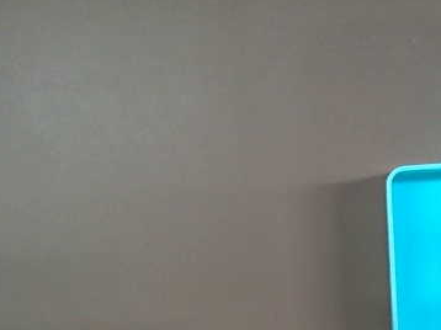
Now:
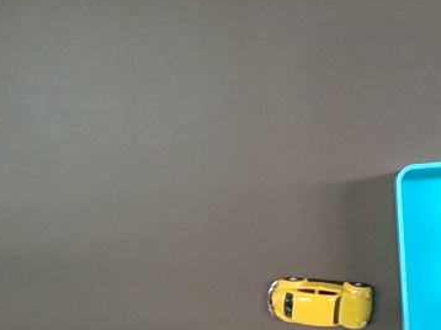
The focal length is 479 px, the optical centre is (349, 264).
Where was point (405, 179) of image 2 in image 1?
[396, 180]
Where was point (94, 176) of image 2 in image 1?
[85, 174]
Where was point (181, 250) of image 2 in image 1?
[172, 249]
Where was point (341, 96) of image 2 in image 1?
[334, 98]
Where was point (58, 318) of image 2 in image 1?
[47, 316]
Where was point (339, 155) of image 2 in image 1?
[331, 157]
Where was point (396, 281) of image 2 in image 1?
[386, 282]
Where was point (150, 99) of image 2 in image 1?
[143, 97]
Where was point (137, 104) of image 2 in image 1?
[129, 102]
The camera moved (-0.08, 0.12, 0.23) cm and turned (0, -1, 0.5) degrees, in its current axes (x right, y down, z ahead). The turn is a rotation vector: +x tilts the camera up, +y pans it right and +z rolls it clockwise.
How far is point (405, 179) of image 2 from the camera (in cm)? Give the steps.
In image 1: (396, 180)
Lens distortion: small
With the camera's turn undone = (396, 180) rotated by (0, 1, -0.5) degrees = (404, 179)
Parallax in x = 404 - 405 = -1 px, too small to triangulate
Estimated depth ≈ 49.2 cm
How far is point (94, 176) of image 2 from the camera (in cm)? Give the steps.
In image 1: (85, 174)
Lens distortion: small
With the camera's turn undone = (85, 174) rotated by (0, 1, -0.5) degrees = (95, 177)
Parallax in x = 95 - 94 = 1 px, too small to triangulate
Estimated depth ≈ 48.3 cm
